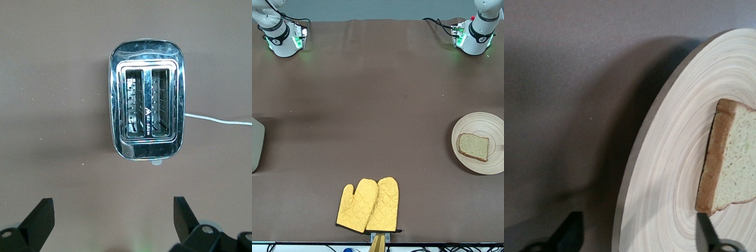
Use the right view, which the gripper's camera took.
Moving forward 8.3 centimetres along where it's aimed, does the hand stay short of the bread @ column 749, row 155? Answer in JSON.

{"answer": true}

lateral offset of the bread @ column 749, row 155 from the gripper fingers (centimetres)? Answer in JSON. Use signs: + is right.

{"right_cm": 11.6}

